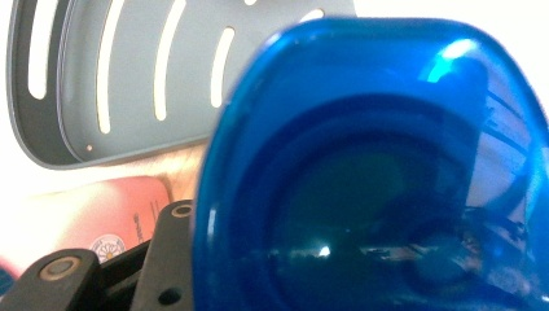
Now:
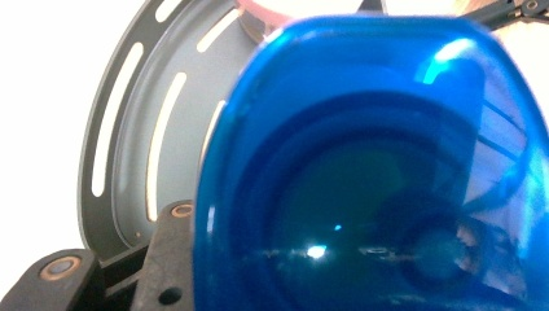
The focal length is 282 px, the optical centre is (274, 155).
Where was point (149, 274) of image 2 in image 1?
on the gripper
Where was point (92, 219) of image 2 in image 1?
[30, 122]
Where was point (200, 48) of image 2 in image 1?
out of view
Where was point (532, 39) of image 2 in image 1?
out of view
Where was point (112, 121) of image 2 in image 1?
[50, 19]
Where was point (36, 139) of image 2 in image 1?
out of view
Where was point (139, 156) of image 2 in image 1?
[86, 63]
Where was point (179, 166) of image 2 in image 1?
[132, 73]
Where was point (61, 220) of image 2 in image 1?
[1, 139]
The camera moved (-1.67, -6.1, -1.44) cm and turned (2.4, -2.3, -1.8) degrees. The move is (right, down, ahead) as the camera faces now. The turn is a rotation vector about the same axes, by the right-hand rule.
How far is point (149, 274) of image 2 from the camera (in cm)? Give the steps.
Match in image 1: it moves with the camera, so can't triangulate
Depth by eye: about 5.5 cm
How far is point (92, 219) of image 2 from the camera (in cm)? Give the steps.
Match in image 1: (30, 122)
Lens distortion: small
Corrected for the turn = (30, 122) rotated by (-2.4, 2.3, 1.8) degrees = (51, 128)
Parallax in y = 128 - 219 = -91 px
Pixels from centre = 128 - 155 = -27 px
Depth = (focal length * move down - pixels from centre * move ahead) / parallax = (282 * (-6.1) - (-27) * (-1.44)) / (-91) = (-1720.2 - 38.88) / (-91) = -1759.08 / (-91) = 19.3 cm
